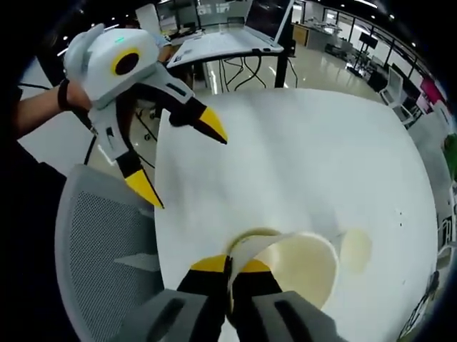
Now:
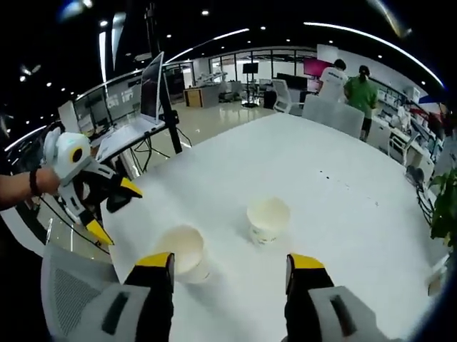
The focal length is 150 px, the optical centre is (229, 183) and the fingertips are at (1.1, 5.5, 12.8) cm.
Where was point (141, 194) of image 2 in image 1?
[225, 139]
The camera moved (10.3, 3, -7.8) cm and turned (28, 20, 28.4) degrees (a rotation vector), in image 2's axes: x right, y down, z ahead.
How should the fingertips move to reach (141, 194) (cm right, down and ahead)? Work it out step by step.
In image 1: (225, 139)
Lens distortion: too large to triangulate
Depth by eye: about 23.1 cm
Right of the camera: about -15.6 cm
Down from the camera: about 2.0 cm
From the fingertips = (right, down, depth) - fingertips = (-15.6, 2.0, 23.1) - (1.1, 5.5, 12.8) = (-16.7, -3.5, 10.3) cm
Between the fingers? no
